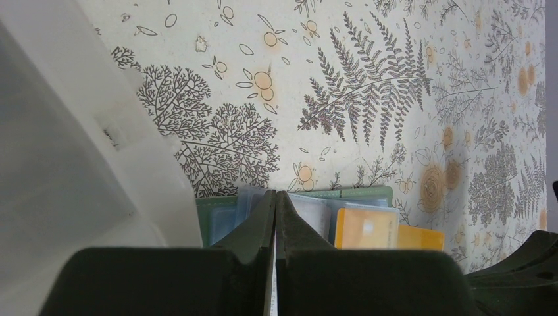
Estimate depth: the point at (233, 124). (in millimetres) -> About 145 millimetres.
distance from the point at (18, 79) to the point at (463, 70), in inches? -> About 13.8 inches.
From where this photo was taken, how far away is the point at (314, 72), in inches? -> About 6.9 inches.
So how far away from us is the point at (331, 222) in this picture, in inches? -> About 6.8 inches.
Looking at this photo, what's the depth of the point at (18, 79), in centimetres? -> About 9.6 centimetres.
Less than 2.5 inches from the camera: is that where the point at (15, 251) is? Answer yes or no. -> No.
